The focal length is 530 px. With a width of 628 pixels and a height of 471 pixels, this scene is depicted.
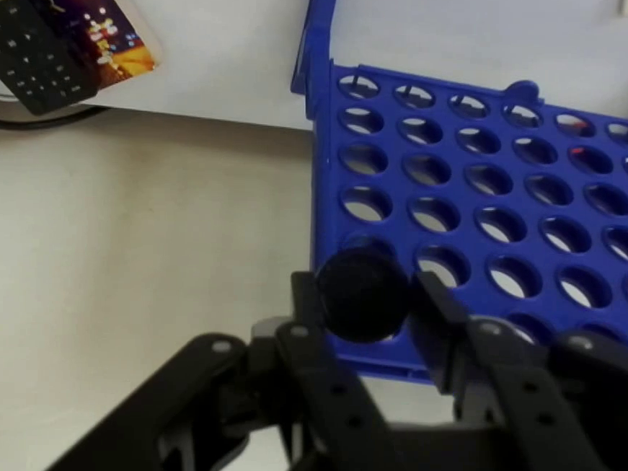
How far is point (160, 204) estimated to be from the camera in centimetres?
41.0

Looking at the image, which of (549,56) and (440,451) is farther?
(549,56)

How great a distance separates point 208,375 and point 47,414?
259mm

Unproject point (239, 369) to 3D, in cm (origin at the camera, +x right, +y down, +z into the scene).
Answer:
(-1.7, 2.9, 11.5)

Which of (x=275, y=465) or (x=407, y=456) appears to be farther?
(x=275, y=465)

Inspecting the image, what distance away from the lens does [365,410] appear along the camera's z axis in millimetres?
93

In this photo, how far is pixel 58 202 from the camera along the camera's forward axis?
39.6cm

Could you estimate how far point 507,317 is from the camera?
0.718 ft

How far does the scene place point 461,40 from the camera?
1.209 ft

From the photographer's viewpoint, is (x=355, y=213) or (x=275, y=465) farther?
(x=275, y=465)

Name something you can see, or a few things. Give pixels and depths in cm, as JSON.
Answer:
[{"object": "black chip", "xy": [363, 295], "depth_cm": 16.5}]

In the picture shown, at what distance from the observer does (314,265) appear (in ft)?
0.716

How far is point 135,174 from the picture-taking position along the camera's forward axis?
0.422m

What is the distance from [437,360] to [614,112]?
34.9cm

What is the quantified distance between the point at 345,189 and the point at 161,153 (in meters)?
0.248

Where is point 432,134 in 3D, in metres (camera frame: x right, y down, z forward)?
(0.062, -0.054, 0.288)

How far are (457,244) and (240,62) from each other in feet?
0.741

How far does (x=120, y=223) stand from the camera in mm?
395
